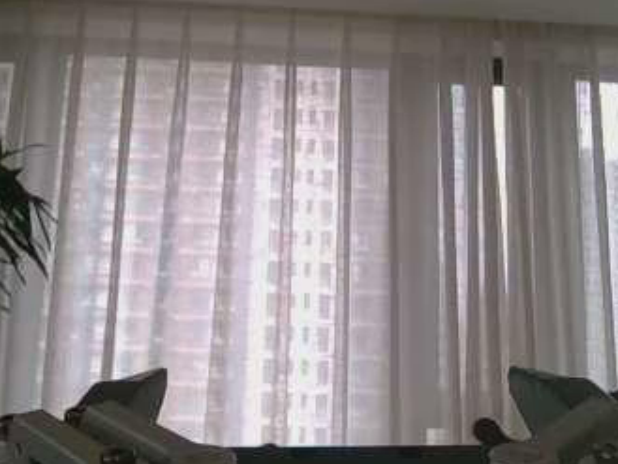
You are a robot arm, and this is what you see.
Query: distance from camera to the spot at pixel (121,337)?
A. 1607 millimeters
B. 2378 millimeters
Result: B
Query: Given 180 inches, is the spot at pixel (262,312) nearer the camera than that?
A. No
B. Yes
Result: B
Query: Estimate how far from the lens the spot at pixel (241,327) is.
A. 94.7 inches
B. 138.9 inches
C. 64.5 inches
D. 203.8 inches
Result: A
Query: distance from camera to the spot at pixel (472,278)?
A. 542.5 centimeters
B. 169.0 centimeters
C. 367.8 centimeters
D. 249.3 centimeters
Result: D
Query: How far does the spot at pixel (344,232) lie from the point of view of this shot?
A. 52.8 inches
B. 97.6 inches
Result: B
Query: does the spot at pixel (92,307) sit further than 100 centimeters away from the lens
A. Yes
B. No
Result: A
